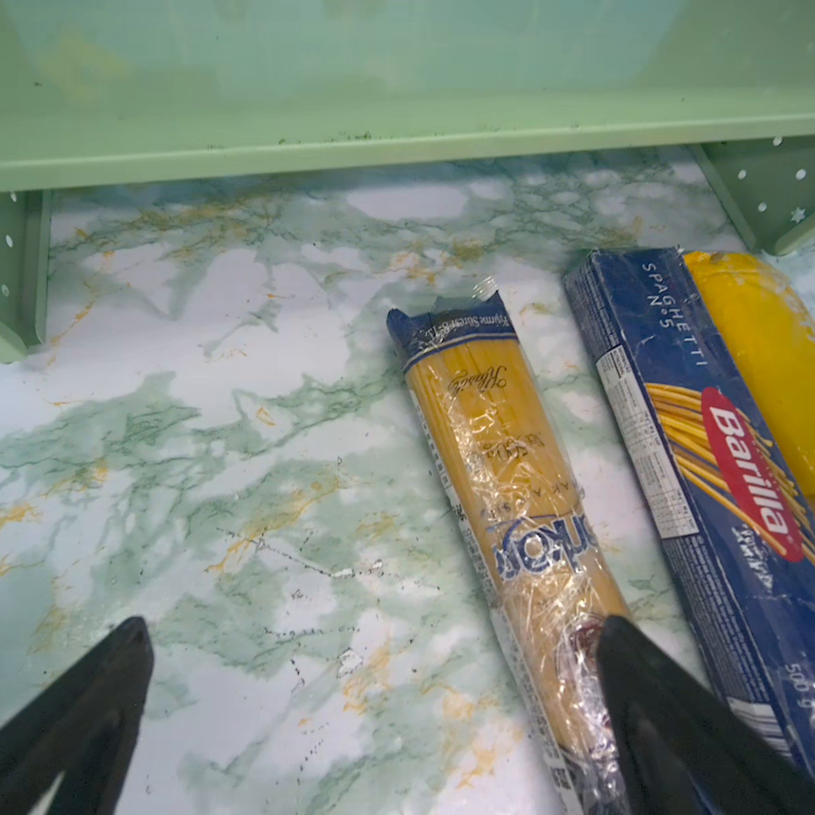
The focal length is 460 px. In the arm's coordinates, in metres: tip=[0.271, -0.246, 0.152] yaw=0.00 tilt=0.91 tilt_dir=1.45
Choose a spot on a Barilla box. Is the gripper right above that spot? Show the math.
Barilla box: at (794, 663)
Going straight down, the gripper lands at: (324, 621)
Gap right in the image ≈ 0.199 m
Gap up in the image ≈ -0.017 m
Image right, in the arm's axes = (cos(yaw), sin(yaw)) = (cos(0.00), sin(0.00)) = (1.000, 0.000)
Image up, in the arm's axes = (-sin(yaw), cos(yaw)) = (0.000, 1.000)
Move = gap right · image right + gap up · image up = 0.199 · (1.000, 0.000) + (-0.017) · (0.000, 1.000) = (0.199, -0.017) m
Target = tip + move = (0.271, -0.246) + (0.199, -0.017) = (0.470, -0.263) m
Length of the move = √(0.199² + (-0.017)²) = 0.200 m
Lined up (within 0.02 m)? 0.200 ≥ 0.02, so no
